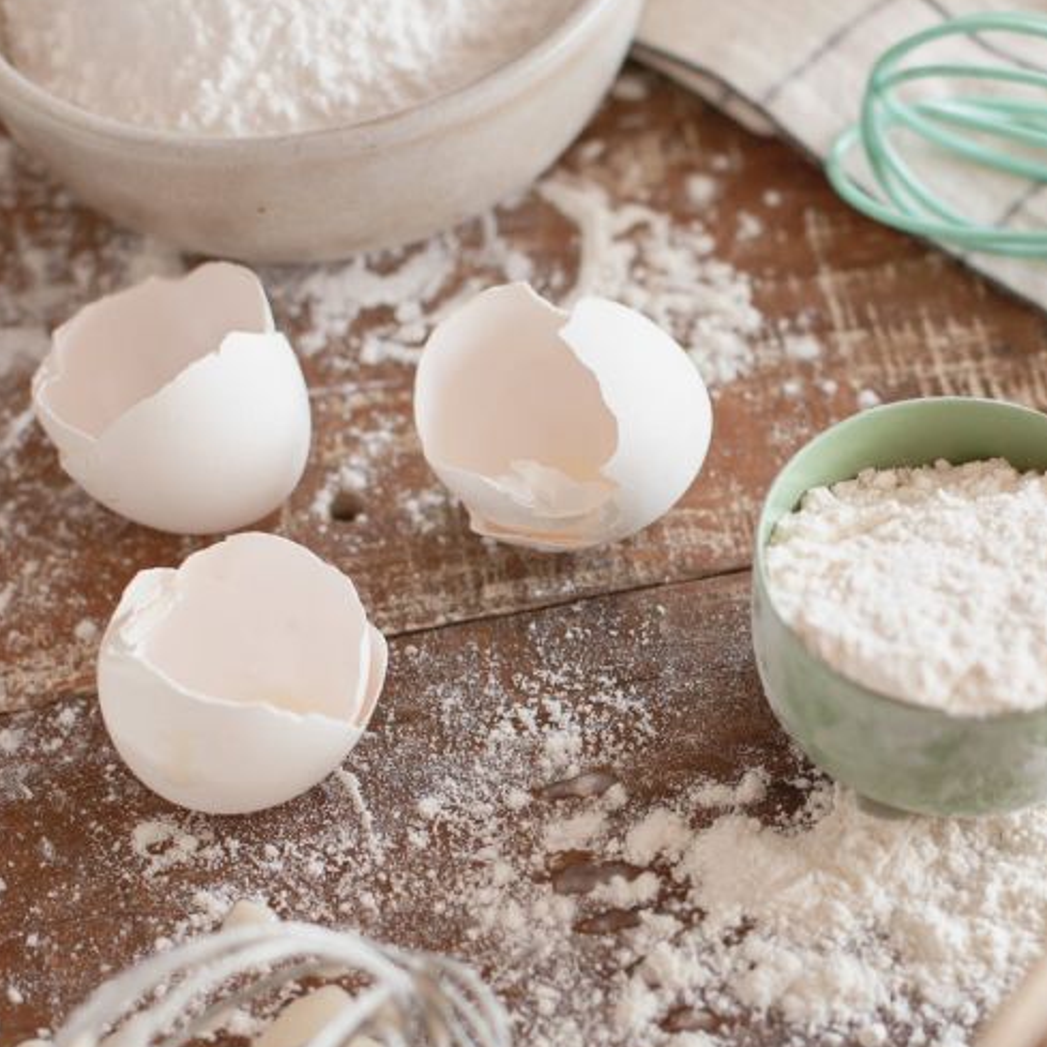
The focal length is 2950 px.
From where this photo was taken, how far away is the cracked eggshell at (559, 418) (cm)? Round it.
Approximately 55 centimeters.
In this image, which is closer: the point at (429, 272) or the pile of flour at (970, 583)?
It looks like the pile of flour at (970, 583) is nearer.
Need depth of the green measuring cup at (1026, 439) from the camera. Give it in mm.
526 millimeters from the camera.
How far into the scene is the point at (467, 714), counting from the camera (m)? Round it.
Its depth is about 0.53 meters.
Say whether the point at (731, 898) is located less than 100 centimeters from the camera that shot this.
yes
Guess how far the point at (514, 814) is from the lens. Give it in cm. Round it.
52 centimeters, roughly.
